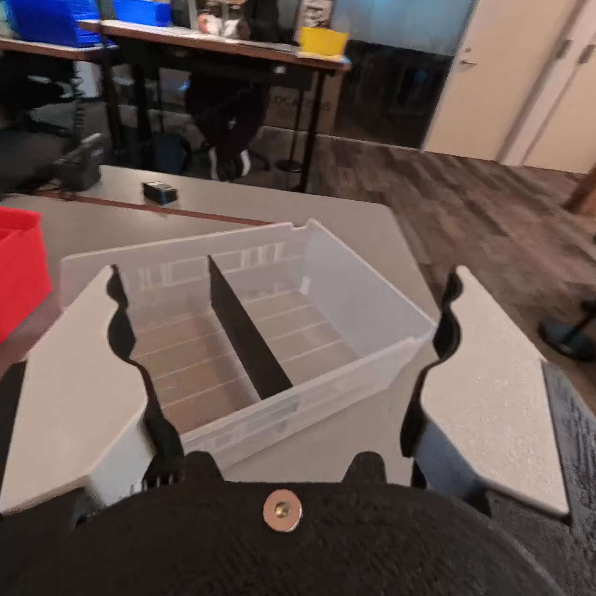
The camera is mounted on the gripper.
- Estimate depth: point (542,156).
- 12.7 feet
- Estimate depth: point (405,66).
- 10.9 feet
- Estimate depth: point (10,161).
- 1.8 feet
- Estimate depth: point (488,268).
- 6.6 feet
- Estimate depth: point (439,273).
- 6.2 feet
